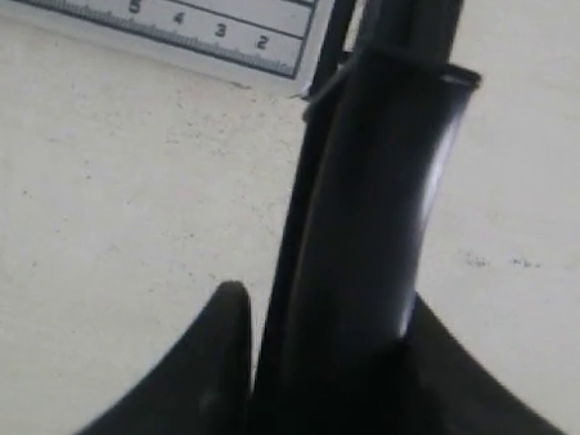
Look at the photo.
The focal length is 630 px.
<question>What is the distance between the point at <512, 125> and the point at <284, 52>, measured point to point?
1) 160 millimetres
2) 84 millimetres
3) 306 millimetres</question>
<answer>2)</answer>
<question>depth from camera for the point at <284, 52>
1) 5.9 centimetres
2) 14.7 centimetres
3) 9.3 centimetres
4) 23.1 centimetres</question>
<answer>2)</answer>
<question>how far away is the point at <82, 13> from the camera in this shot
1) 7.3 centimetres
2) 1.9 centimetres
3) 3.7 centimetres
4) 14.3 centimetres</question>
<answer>4)</answer>
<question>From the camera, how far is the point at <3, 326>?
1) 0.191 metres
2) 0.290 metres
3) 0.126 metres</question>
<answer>1)</answer>
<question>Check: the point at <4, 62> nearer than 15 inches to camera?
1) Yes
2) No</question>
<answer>1)</answer>
